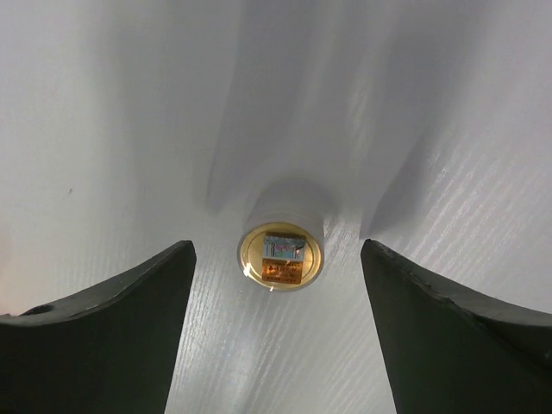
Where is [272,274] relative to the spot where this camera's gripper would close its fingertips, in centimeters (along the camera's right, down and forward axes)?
(-0.2, 1.3, 0.5)

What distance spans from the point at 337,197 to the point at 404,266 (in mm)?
48

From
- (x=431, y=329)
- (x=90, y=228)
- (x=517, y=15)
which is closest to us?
(x=431, y=329)

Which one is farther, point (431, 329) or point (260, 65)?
point (260, 65)

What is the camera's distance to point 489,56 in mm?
118

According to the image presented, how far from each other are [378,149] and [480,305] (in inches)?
3.01

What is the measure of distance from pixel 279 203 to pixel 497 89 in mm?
95

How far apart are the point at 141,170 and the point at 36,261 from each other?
90 millimetres

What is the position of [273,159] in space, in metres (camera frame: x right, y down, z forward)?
(-0.003, -0.021, 0.143)

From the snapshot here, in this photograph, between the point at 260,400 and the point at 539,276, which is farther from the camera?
the point at 260,400

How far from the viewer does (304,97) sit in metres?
0.131

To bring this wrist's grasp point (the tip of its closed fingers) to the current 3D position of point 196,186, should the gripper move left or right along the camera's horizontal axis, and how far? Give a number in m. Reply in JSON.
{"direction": "left", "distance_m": 0.037}

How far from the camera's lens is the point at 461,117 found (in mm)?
128

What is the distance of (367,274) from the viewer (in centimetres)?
14.2

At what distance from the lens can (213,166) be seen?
0.147 meters

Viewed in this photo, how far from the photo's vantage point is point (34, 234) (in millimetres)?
174

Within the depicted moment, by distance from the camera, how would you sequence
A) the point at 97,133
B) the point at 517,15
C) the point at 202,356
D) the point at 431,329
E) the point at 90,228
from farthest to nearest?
1. the point at 202,356
2. the point at 90,228
3. the point at 97,133
4. the point at 517,15
5. the point at 431,329

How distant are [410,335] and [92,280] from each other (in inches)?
6.54

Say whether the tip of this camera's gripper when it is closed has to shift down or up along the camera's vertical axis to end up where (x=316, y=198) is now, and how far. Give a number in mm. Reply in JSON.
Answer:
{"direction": "up", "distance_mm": 21}

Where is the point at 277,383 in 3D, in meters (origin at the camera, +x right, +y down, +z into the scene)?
(-0.002, 0.109, 0.209)

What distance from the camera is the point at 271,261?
0.496ft

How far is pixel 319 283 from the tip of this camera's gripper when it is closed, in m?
0.036

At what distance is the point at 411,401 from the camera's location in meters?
0.096

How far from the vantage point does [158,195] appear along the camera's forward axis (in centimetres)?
15.6

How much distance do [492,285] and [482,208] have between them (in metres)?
0.044

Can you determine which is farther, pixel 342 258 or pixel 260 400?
pixel 260 400

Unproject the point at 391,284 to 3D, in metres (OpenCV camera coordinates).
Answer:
(0.037, 0.025, 0.112)
